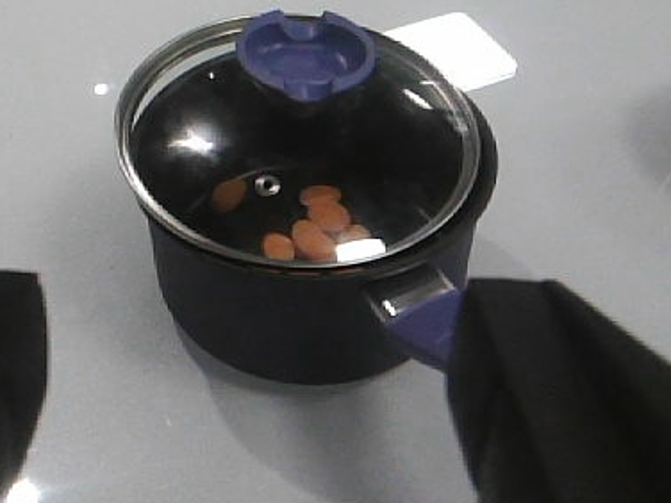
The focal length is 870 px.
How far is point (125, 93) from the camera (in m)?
0.422
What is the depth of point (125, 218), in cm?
49.8
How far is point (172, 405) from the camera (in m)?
0.407
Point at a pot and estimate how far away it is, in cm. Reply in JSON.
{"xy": [306, 266], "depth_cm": 35.1}
